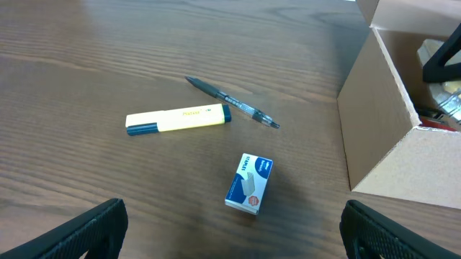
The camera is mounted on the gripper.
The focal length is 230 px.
Prompt: Tapping the dark blue cap @ (145, 129) on its right edge sends it which way, away from the centre or toward the centre of the image?
Response: away from the centre

Prompt: After giving the photo a quarter turn to the left, is the gripper above or below the dark blue cap @ (145, 129)?
Response: above

